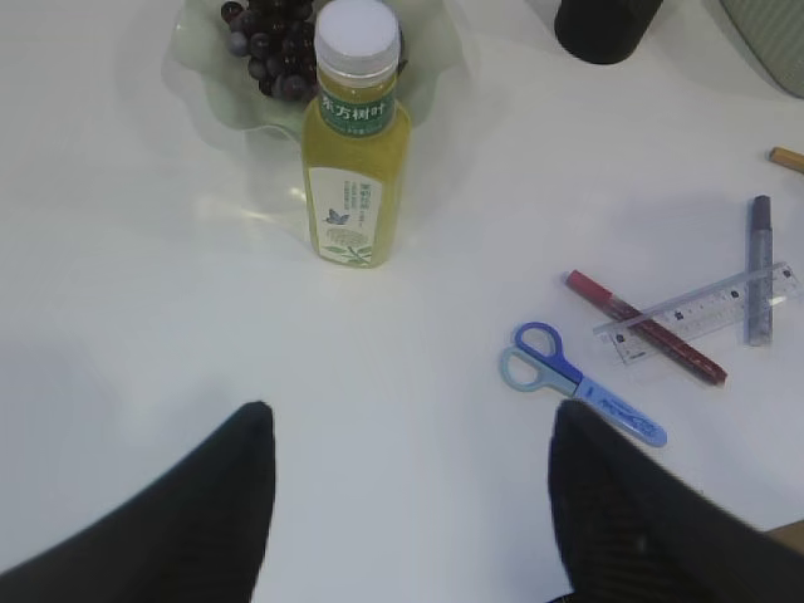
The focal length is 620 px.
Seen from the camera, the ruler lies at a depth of 18.1 inches.
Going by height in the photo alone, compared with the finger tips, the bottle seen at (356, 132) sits higher.
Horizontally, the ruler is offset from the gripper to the right.
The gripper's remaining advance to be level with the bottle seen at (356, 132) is 9.1 inches.
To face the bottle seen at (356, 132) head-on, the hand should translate 1.1 inches left and 1.1 inches up.
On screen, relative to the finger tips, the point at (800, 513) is lower.
